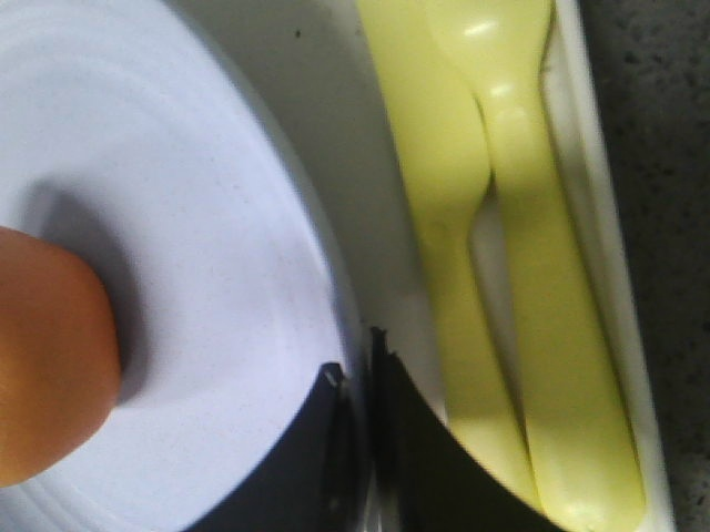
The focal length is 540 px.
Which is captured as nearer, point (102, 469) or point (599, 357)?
point (599, 357)

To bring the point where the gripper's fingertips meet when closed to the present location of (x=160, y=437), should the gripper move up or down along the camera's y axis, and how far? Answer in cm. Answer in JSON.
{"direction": "down", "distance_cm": 2.9}

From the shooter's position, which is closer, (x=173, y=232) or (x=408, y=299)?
(x=408, y=299)

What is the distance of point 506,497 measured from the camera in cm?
6.7

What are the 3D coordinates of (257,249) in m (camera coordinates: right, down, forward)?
(-0.025, -0.001, 0.147)

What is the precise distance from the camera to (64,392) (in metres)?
0.146

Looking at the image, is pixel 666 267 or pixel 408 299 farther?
pixel 408 299

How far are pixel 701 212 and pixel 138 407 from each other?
0.170 meters

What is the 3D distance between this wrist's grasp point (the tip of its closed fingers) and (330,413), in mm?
28

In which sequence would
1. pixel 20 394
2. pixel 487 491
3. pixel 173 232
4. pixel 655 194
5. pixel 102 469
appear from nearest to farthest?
1. pixel 487 491
2. pixel 655 194
3. pixel 20 394
4. pixel 173 232
5. pixel 102 469

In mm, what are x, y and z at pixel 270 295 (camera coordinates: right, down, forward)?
(-22, 11, 148)

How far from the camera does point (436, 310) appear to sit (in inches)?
5.12

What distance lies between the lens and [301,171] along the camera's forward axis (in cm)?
14.2

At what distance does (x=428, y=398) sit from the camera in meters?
0.137

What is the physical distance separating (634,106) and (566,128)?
14 millimetres

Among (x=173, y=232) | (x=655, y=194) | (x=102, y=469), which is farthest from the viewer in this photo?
(x=102, y=469)

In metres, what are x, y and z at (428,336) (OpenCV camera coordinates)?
(0.019, 0.021, 0.134)

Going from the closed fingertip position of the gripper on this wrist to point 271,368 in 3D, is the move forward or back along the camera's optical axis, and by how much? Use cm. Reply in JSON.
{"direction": "forward", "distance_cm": 3.6}

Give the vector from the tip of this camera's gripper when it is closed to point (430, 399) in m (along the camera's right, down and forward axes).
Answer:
(0.017, 0.005, 0.020)

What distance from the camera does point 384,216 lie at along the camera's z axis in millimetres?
135

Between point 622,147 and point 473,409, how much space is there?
2.60 inches

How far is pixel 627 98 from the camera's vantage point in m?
0.109

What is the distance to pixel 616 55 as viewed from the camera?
10.9 cm

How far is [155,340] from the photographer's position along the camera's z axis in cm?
17.4

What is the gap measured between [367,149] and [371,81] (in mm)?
16

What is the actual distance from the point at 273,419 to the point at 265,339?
0.92 inches

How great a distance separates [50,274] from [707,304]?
15.9 centimetres
